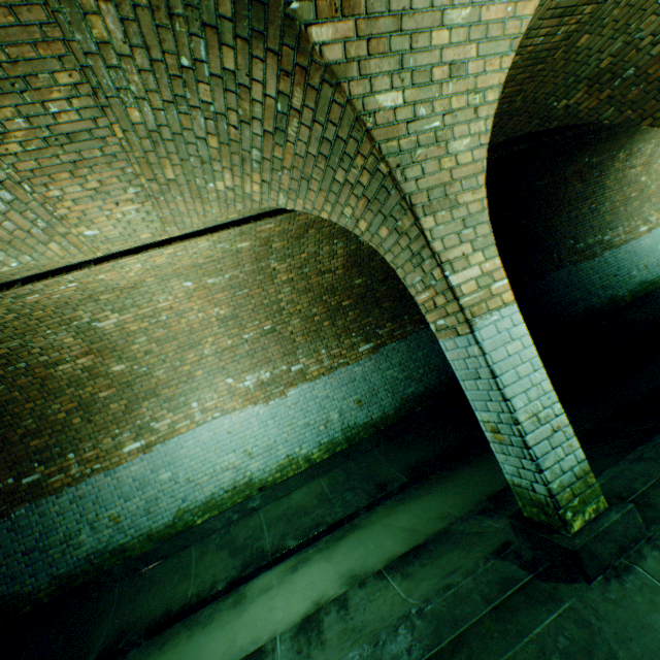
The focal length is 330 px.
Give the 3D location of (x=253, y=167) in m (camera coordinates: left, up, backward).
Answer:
(0.71, 1.49, -3.04)

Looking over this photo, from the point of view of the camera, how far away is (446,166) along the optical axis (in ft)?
8.04

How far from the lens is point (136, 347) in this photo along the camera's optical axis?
19.6 ft

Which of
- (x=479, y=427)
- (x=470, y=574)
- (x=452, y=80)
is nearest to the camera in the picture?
(x=452, y=80)

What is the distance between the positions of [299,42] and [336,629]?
463 centimetres

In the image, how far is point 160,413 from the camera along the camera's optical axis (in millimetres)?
6320

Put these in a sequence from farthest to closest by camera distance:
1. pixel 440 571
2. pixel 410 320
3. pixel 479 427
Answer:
pixel 410 320 → pixel 479 427 → pixel 440 571

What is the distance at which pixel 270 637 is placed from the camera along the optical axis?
142 inches

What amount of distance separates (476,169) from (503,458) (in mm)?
2306

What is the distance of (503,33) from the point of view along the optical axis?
7.55 feet

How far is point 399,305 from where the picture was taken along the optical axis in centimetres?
785

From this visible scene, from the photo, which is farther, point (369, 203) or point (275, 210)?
point (275, 210)

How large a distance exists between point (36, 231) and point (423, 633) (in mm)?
4789

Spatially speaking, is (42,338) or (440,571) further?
(42,338)

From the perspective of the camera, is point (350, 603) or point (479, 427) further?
point (479, 427)

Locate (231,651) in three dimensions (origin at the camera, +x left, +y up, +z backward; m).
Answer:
(1.09, -3.56, -3.65)

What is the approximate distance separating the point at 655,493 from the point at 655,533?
1.65 ft

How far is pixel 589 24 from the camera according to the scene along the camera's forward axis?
3.71 meters

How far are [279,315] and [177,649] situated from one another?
5162 mm

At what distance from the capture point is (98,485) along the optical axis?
593 cm

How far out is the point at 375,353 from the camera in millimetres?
7570

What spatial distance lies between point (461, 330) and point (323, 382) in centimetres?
490

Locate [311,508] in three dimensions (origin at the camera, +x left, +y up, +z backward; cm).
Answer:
(33, -323, -596)
